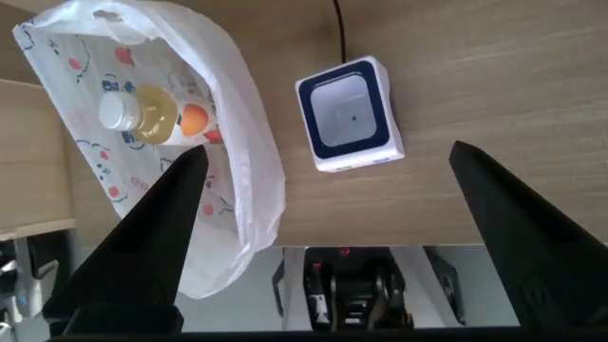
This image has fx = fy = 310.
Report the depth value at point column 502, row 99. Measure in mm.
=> 305 mm
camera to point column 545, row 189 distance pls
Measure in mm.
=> 291 mm
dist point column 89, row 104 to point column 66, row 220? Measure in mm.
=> 396 mm
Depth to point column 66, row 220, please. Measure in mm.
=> 625 mm
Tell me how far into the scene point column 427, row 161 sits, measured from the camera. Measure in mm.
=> 334 mm
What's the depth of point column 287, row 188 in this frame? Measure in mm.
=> 404 mm
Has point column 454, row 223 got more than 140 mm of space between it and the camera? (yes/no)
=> Yes
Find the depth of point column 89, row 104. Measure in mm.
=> 359 mm
